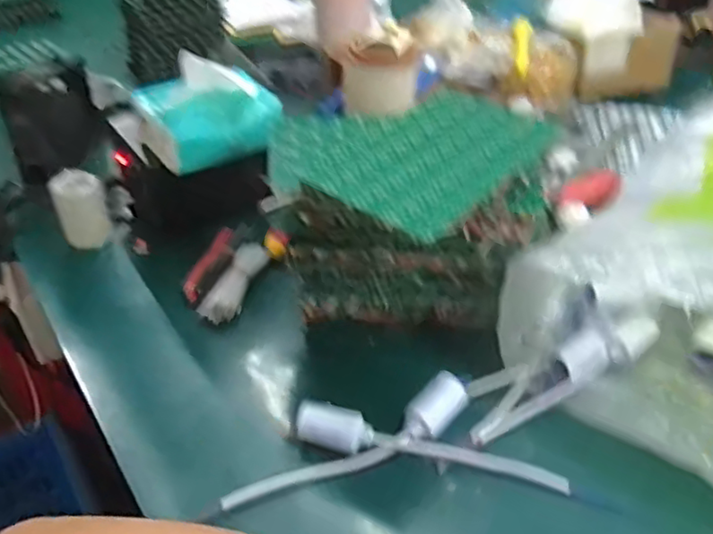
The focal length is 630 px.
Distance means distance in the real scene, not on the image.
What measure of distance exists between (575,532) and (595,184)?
39.9 centimetres

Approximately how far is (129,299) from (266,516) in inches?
10.71

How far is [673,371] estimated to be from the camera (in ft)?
1.669

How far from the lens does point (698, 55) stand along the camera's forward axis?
105.4 cm

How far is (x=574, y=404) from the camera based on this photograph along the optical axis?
0.479 metres

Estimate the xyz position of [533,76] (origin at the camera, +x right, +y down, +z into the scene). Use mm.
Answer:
(232, -251, 824)

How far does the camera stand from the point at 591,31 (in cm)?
86.4

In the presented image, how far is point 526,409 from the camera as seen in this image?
473 millimetres

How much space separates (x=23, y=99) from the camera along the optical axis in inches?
27.50

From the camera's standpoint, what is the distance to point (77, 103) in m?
0.779

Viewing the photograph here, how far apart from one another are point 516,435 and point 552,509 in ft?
0.185

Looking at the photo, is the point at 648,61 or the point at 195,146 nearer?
the point at 195,146

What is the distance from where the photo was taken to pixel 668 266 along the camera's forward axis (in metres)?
0.396

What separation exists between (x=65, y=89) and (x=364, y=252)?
482 mm

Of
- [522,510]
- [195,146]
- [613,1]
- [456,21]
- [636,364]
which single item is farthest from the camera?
[613,1]

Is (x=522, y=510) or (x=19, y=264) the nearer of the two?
(x=522, y=510)

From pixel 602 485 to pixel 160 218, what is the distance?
0.460m

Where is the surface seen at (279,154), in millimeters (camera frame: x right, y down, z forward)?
(-60, -88, 491)

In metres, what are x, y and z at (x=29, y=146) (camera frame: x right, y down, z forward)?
(-0.372, -0.137, 0.714)

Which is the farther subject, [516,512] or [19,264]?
[19,264]

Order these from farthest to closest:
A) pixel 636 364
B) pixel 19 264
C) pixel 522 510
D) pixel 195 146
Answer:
pixel 19 264
pixel 195 146
pixel 636 364
pixel 522 510

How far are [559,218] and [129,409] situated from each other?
17.87 inches

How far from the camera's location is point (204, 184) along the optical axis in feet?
2.025
